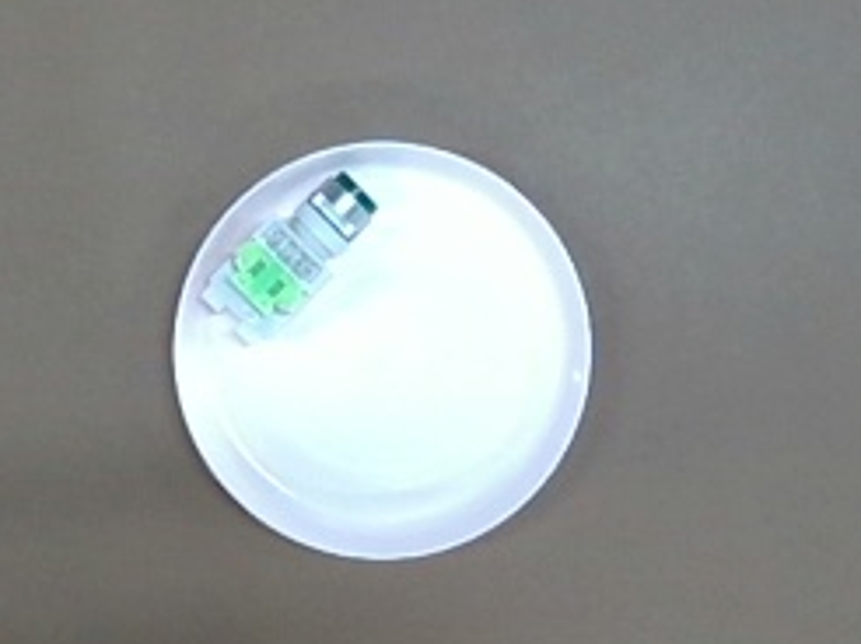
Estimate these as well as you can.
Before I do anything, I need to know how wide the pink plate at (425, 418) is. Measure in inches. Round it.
7 inches
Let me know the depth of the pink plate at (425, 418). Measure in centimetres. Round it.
61 centimetres
